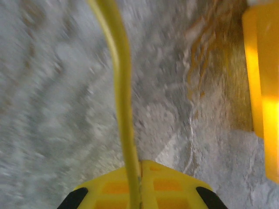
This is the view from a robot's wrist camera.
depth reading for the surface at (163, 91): 8.7 centimeters
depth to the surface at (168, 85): 8.7 centimeters
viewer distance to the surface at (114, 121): 7.9 centimeters
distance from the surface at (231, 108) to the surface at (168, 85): 6.0 centimeters
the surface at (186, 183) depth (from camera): 6.6 centimeters
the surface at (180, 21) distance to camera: 8.0 centimeters
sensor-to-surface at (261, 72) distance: 7.7 centimeters
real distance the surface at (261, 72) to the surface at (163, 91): 4.5 centimeters
